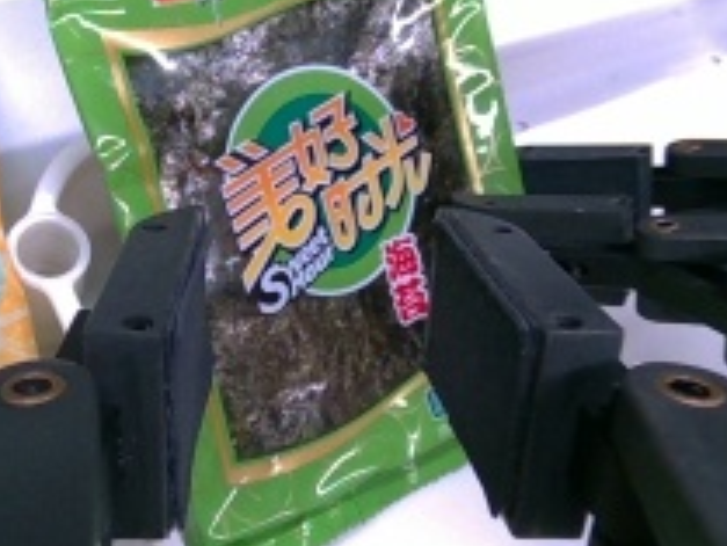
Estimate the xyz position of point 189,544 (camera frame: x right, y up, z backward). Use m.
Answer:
(-0.035, -0.054, -0.148)

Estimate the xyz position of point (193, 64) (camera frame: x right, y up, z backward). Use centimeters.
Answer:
(-3.5, 4.2, -14.9)

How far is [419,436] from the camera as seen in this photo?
0.588ft

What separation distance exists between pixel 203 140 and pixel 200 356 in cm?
6.5

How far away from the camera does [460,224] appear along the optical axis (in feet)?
0.343

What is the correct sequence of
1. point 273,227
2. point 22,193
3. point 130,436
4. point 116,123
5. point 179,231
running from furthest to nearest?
point 22,193, point 273,227, point 116,123, point 179,231, point 130,436

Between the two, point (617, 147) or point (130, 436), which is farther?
point (617, 147)

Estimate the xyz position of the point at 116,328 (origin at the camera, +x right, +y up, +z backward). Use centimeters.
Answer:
(-2.6, -0.6, -7.8)

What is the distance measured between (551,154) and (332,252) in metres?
0.065

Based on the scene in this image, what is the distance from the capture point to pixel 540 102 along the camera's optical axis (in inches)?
10.61

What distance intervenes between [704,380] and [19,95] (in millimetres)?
183

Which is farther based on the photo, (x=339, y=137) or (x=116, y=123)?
(x=339, y=137)

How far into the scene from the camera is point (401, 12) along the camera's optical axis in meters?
0.178

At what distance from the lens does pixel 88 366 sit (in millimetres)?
78

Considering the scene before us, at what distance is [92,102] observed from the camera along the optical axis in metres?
0.136

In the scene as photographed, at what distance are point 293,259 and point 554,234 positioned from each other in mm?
56

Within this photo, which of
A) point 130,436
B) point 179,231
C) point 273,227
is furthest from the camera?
point 273,227

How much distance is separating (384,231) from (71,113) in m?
0.095

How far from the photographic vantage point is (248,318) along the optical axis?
15.6 centimetres

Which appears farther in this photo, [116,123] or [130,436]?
[116,123]

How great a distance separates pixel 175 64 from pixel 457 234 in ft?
0.246

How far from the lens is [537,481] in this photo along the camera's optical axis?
0.276 feet

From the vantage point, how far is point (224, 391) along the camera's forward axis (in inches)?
5.99
